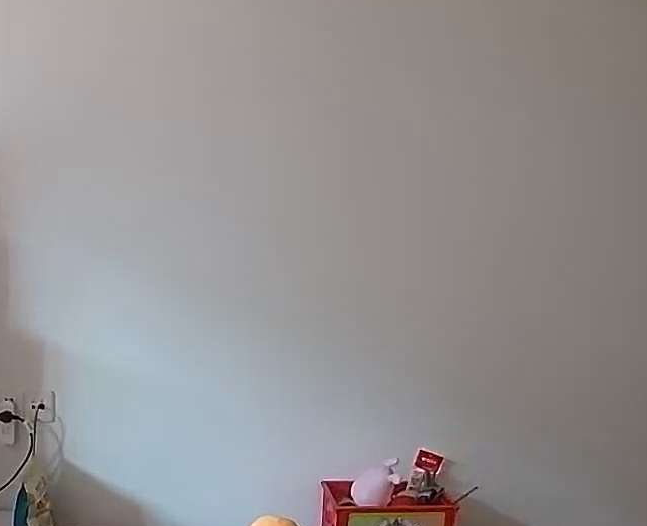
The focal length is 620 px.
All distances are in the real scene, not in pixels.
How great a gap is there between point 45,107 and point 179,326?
737mm

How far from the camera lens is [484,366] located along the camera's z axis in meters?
1.742

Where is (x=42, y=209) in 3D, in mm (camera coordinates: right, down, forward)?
(-743, -170, 1566)

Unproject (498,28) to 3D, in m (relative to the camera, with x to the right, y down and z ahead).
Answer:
(0.597, -0.777, 1.874)

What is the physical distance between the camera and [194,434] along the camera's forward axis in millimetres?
1573

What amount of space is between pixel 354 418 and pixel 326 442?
10.0 cm

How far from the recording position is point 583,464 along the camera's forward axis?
1.782 m

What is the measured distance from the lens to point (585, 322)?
5.971 feet

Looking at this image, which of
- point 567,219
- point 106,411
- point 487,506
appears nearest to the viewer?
point 106,411

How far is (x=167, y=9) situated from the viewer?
1.693 m

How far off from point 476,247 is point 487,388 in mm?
398

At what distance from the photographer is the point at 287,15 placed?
1752 mm

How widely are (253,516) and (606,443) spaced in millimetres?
1153

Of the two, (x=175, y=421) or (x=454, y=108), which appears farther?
(x=454, y=108)

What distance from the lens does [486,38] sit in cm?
186.1

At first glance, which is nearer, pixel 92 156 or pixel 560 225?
pixel 92 156

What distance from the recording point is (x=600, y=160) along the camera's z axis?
189.2cm

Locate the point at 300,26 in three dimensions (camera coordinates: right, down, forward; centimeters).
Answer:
(-3.1, -70.3, 175.4)

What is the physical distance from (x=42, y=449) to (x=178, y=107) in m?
1.020

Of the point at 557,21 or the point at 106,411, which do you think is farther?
the point at 557,21

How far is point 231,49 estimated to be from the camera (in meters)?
1.711

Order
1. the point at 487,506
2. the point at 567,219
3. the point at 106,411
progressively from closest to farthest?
1. the point at 106,411
2. the point at 487,506
3. the point at 567,219

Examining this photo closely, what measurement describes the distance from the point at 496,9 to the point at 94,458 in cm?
186.3
